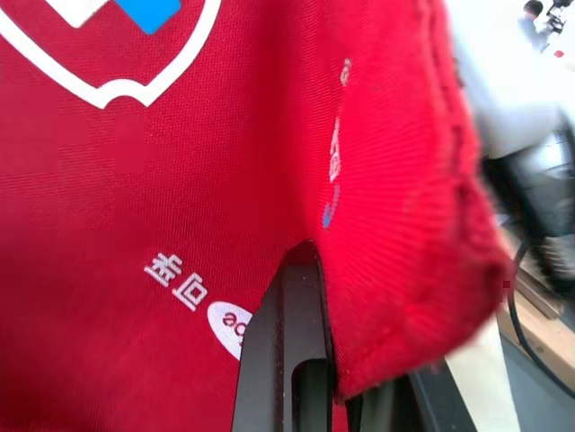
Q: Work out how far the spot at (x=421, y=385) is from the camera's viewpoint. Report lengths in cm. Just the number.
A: 5.7
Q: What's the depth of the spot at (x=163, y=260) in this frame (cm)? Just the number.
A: 11.2
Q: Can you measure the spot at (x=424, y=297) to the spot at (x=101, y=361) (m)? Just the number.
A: 0.113
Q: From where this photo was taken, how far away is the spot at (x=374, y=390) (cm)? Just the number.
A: 6.1
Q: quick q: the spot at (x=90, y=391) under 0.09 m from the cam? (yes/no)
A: no
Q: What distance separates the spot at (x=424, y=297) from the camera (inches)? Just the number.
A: 2.1
